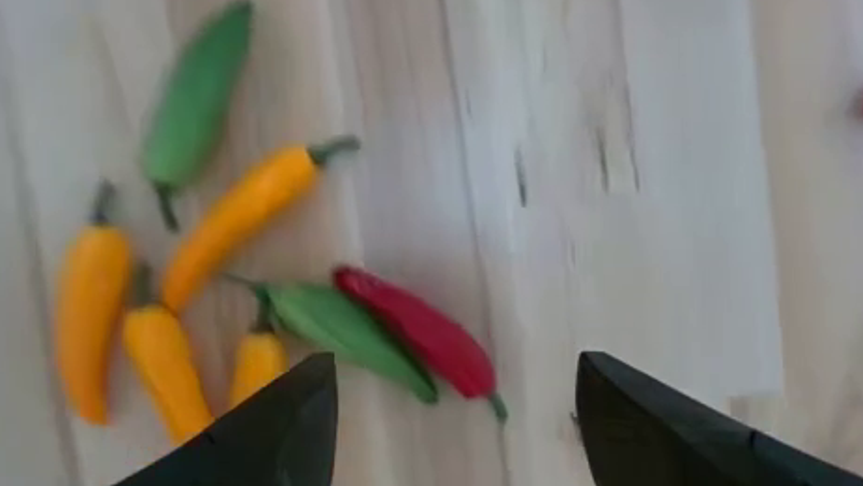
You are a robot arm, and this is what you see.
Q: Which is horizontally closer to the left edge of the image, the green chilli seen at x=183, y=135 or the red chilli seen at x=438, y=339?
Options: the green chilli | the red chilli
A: the green chilli
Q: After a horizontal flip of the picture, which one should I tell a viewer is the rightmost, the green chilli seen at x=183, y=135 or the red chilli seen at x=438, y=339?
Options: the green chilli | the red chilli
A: the green chilli
